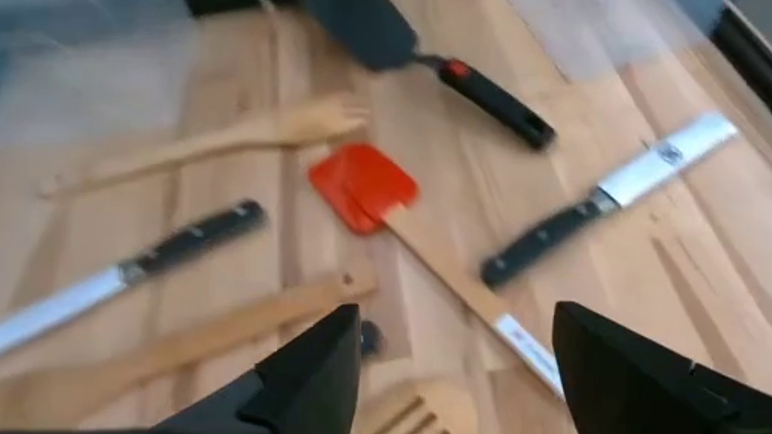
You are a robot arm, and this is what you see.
[request] What's the approach distance from the fingertips to the knife located at (226, 223)?
A. 0.124 m B. 0.263 m
[reply] B. 0.263 m
[request] how far do the fingers have to go forward to get to the spatula located at (39, 401)
A. 0.082 m B. 0.167 m
[reply] B. 0.167 m
[request] Should the end effector go left or right so it's aligned with the knife located at (226, 223)?
A. right B. left
[reply] B. left
[request] Relative to the gripper's current aim, how far over and up or down is the spatula located at (39, 401)?
A. right 0.264 m and down 0.161 m B. left 0.264 m and up 0.161 m C. left 0.264 m and down 0.161 m D. right 0.264 m and up 0.161 m
[reply] C. left 0.264 m and down 0.161 m
